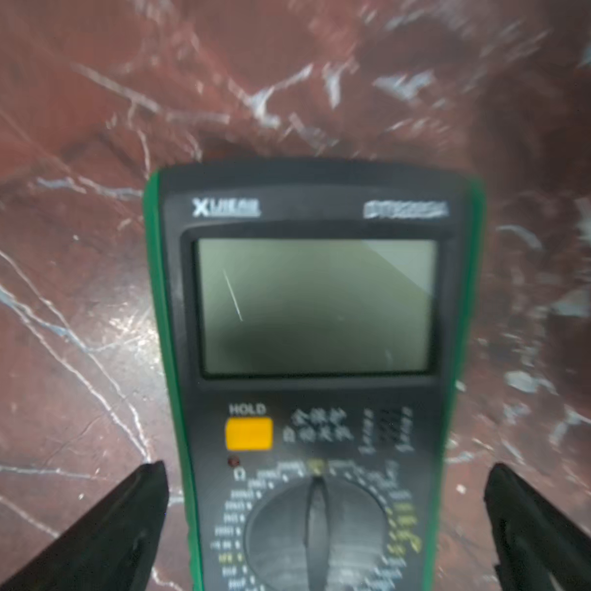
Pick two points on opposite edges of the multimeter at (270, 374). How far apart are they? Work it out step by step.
True size ≈ 8.1 cm
Edge pixels: (166, 374), (456, 374)
Size in the image = 456 - 166 = 290 px
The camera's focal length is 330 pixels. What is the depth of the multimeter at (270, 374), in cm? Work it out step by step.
Distance from the camera = focal length × true size / size in the image = 330 × 8.1 / 290 = 9.2 cm
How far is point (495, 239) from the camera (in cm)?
11.3
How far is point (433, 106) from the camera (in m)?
0.10
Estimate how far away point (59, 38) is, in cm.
9.2
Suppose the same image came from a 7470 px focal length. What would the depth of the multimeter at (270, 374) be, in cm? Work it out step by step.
Distance from the camera = focal length × true size / size in the image = 7470 × 8.1 / 290 = 208.6 cm
